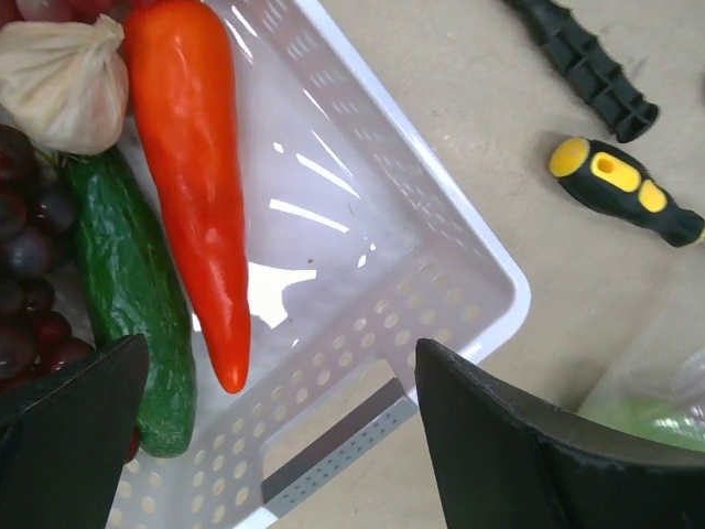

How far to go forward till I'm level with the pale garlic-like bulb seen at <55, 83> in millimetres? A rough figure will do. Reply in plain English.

Something like 70 mm.

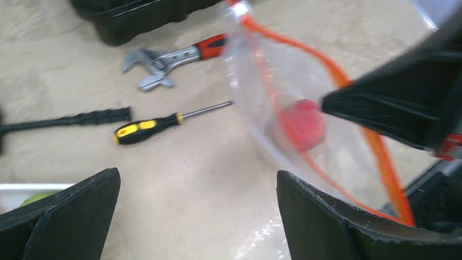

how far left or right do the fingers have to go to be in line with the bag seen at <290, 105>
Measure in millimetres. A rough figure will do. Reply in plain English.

Roughly 139 mm to the right for the bag seen at <290, 105>.

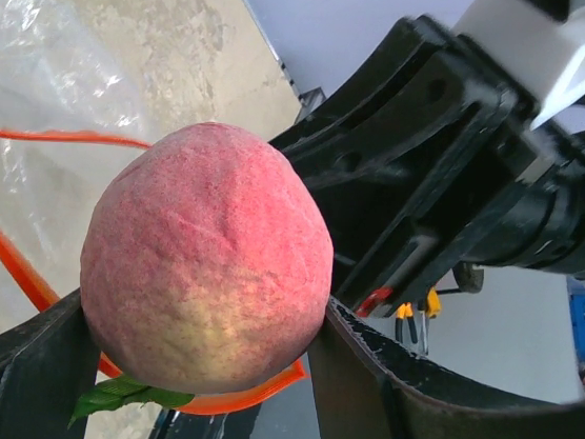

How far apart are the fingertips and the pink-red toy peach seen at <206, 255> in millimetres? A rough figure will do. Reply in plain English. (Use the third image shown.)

Around 52 mm, I'd say.

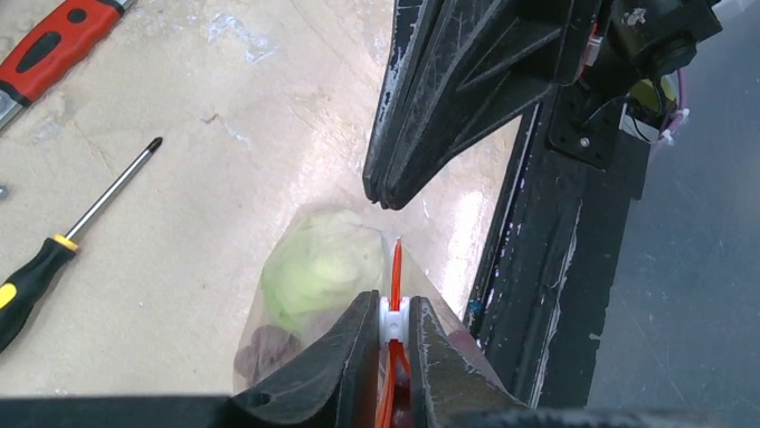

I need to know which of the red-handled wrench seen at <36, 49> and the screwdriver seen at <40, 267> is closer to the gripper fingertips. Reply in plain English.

the screwdriver

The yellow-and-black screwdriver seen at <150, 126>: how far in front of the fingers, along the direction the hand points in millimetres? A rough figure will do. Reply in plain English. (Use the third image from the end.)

181 mm or so.

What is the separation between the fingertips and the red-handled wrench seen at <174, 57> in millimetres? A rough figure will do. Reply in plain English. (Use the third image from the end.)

325 mm away.

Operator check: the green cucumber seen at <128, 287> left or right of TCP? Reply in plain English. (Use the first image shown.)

Looks like left.

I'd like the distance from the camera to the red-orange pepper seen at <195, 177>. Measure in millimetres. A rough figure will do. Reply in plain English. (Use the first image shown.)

The depth is 198 mm.

